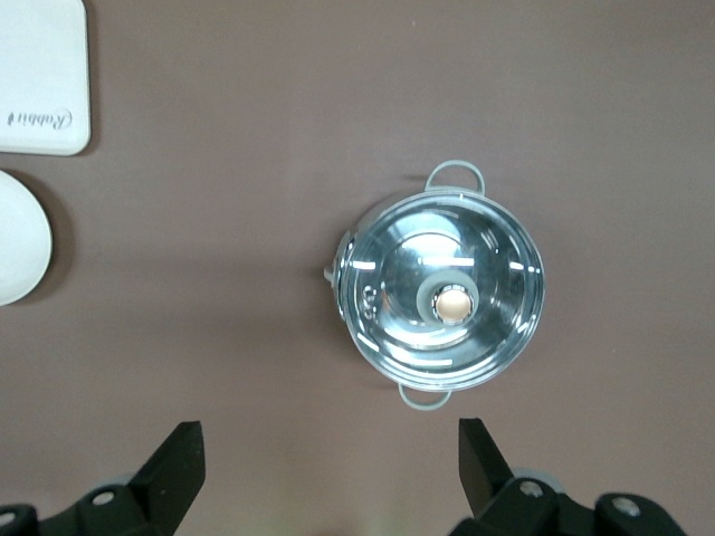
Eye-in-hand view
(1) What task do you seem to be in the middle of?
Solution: Possibly reaching for the pot or its lid, but it's unclear
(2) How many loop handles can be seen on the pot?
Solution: Two
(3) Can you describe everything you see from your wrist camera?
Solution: A pot with a clear lid and two light loop handles sits on a plain brownish surface. At the left edge, a white object with rounded corners and some lettering and a round white object are partly in view. Two black gripper fingers reach in from the bottom of the picture.
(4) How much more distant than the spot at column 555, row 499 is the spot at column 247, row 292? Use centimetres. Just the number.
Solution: 53.8
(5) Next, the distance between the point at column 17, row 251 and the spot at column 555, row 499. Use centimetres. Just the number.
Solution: 74.8
